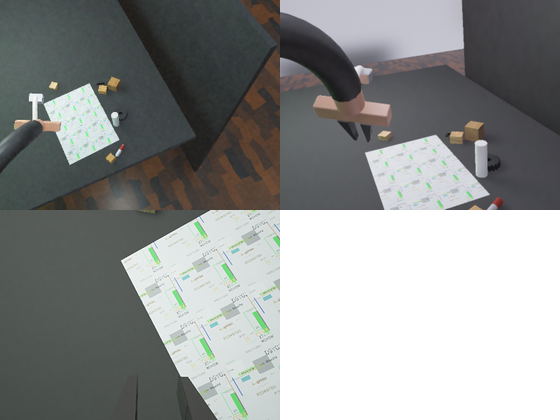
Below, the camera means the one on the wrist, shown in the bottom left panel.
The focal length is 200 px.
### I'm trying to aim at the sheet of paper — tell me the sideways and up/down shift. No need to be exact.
right: 8 cm and up: 0 cm

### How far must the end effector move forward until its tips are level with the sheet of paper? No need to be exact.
12 cm

